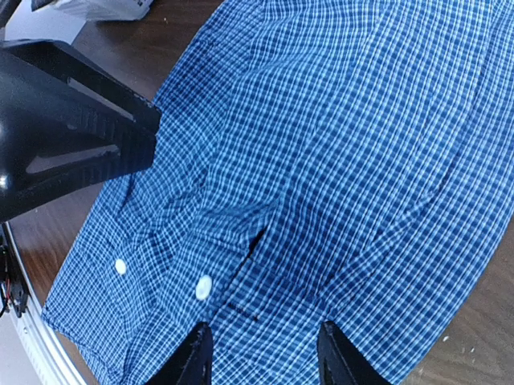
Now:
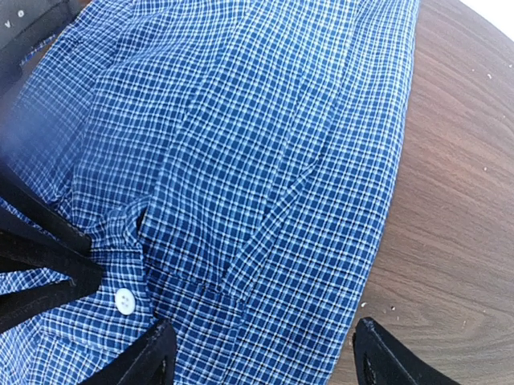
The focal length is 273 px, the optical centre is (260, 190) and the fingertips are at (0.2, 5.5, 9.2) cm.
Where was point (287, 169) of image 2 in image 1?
[407, 194]
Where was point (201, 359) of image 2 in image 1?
[286, 353]
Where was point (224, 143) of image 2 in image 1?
[350, 161]
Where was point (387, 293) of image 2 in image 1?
[471, 333]
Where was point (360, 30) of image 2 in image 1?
[495, 41]
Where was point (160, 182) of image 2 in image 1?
[285, 192]
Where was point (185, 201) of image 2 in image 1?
[305, 212]
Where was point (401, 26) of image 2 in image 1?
out of view
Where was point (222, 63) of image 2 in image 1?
[352, 79]
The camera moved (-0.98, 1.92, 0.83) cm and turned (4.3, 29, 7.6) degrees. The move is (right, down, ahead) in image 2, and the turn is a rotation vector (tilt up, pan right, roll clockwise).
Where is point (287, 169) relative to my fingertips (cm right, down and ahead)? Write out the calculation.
Match in image 1: (407, 194)
Lens distortion: large, but it has little effect on this depth
With the camera's turn undone = (407, 194) rotated by (-4.3, -29, -7.6) degrees = (258, 205)
Disparity in y = 205 - 169 = 36 px
Pixels from centre = 205 - 190 = 15 px
Depth = (focal length * move down - pixels from centre * move ahead) / disparity = (273 * 1.92 - 15 * 0.83) / 36 = (524.16 - 12.45) / 36 = 511.71 / 36 = 14.2 cm
Right of the camera = (x - centre x) * depth / focal length = (287 - 260) * 14.2 / 273 = 1.4 cm
Down from the camera = (y - centre y) * depth / focal length = (169 - 190) * 14.2 / 273 = -1.1 cm
From the fingertips = (right, down, depth) - fingertips = (1.4, -1.1, 14.2) - (0.2, 5.5, 9.2) = (1.2, -6.6, 5.0) cm
Between the fingers? no
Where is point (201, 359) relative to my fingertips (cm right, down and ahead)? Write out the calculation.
Match in image 1: (286, 353)
Lens distortion: too large to triangulate
Estimated depth: about 11.6 cm
Right of the camera: about -3.0 cm
Down from the camera: about 8.4 cm
From the fingertips = (right, down, depth) - fingertips = (-3.0, 8.4, 11.6) - (0.2, 5.5, 9.2) = (-3.2, 2.9, 2.4) cm
Between the fingers? no
